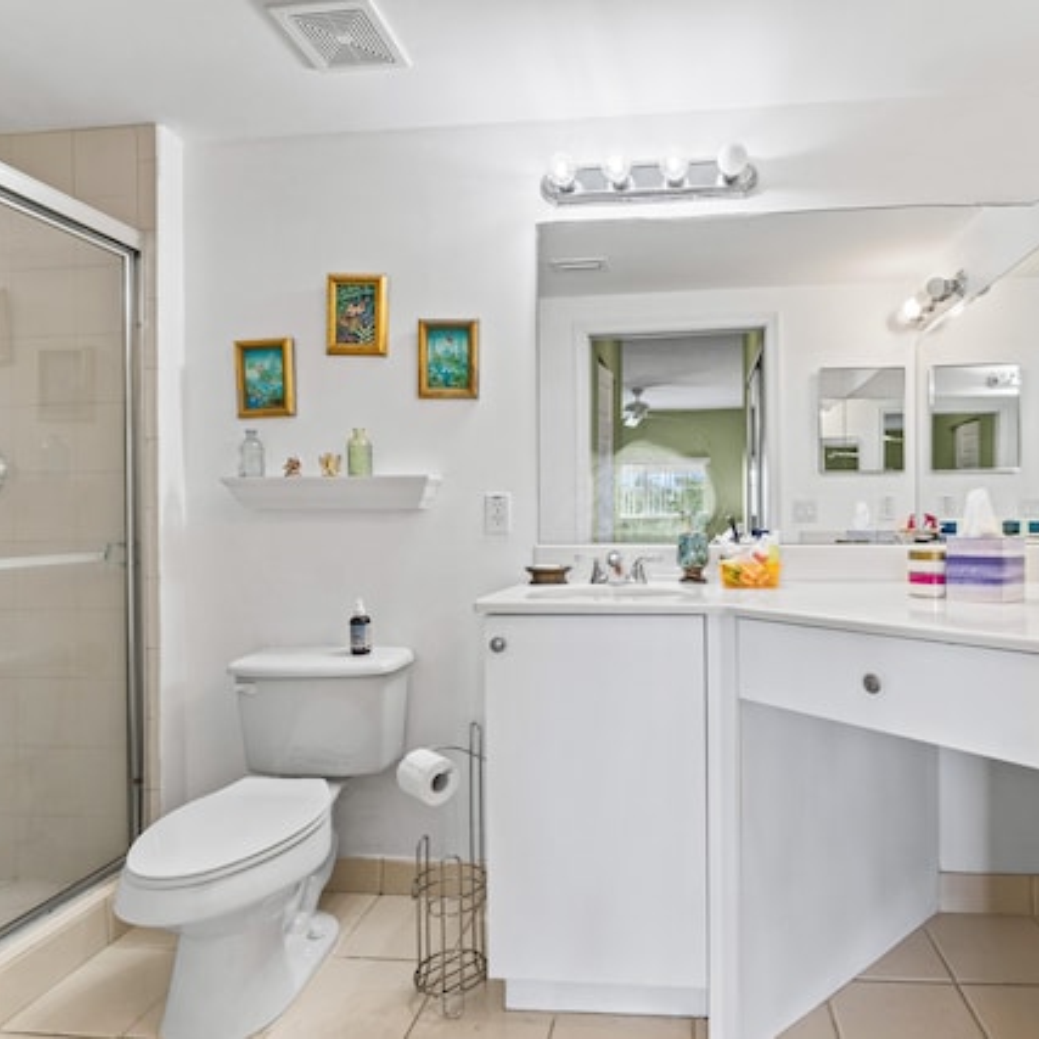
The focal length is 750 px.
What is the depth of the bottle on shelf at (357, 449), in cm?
197.6
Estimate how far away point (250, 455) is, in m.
2.027
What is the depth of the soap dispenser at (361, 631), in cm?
192.1
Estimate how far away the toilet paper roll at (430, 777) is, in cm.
157.6
